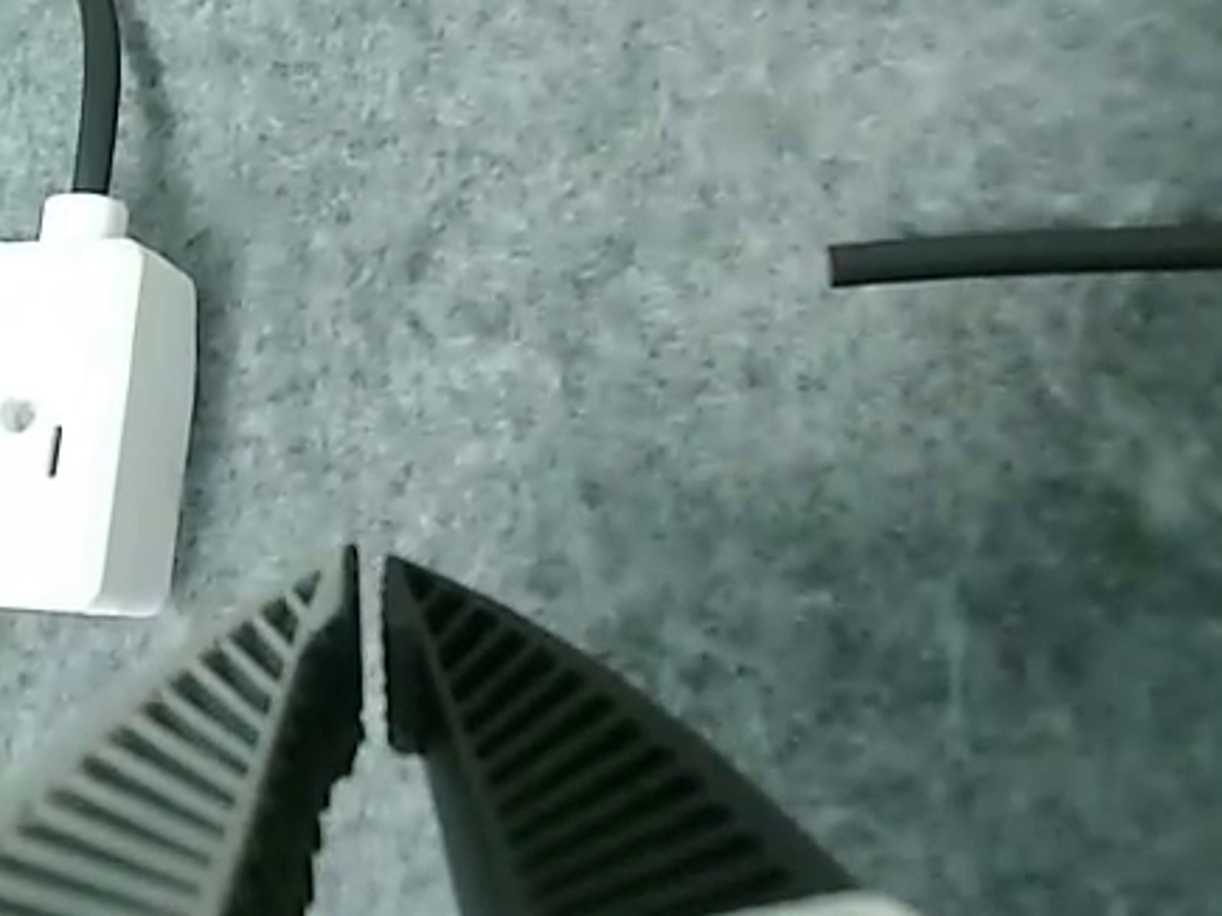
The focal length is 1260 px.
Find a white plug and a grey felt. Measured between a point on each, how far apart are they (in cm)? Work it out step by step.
White plug: at (49, 509), depth ≈ 16.2 cm
Grey felt: at (554, 9), depth ≈ 17.7 cm
Difference across the image ≈ 9.4 cm
Depth difference = 17.7 − 16.2 = 1.5 cm
Distance = √(difference across the image² + depth difference²) = √(9.4² + 1.5²) = 9.5 cm
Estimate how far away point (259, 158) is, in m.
0.188
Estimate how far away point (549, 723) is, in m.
0.100
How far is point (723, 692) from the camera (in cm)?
14.8
